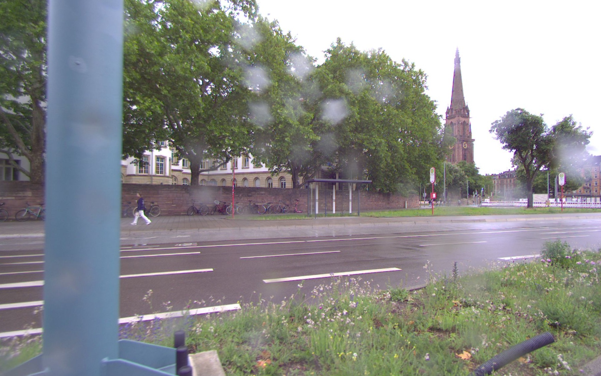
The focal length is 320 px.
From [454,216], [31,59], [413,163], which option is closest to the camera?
[31,59]

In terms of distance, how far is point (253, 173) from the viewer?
60945 mm

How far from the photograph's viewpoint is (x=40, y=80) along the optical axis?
154 centimetres

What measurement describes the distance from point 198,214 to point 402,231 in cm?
1443

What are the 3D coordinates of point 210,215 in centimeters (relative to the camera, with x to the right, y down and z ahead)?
(-621, 178, 2233)

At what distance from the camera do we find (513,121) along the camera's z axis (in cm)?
3450

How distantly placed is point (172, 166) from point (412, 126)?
40276 mm

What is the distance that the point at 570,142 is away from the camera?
3215 cm

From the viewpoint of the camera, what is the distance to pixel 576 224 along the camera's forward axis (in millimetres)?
17969

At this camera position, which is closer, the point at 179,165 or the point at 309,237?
the point at 309,237

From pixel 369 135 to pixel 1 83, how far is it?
25027 mm

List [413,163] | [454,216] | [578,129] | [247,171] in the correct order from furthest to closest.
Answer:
[247,171] → [413,163] → [578,129] → [454,216]

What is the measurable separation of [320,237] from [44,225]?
12.9 metres

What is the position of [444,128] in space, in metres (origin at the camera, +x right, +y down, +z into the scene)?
(21.43, -8.59, 47.82)

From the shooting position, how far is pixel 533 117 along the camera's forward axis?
1316 inches

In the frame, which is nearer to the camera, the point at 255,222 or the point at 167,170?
the point at 255,222

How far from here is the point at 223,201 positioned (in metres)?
26.4

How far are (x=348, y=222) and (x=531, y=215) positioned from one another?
15605mm

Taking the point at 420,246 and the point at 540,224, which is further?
the point at 540,224

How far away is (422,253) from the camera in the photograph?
861cm

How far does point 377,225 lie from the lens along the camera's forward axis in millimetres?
17789

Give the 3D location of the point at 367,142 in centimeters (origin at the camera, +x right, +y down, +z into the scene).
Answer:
(606, -398, 2945)

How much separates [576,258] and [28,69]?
8.47m
